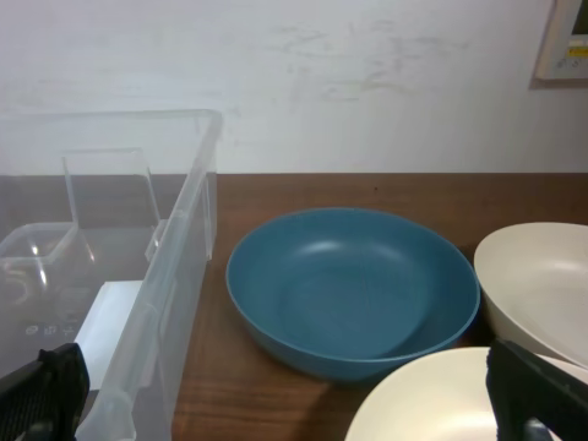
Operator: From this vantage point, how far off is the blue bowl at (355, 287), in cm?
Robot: 37.5cm
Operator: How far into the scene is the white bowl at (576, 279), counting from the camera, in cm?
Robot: 37.7cm
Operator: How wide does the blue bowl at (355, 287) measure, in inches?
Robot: 7.5in
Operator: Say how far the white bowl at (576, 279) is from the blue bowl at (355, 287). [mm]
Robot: 212mm
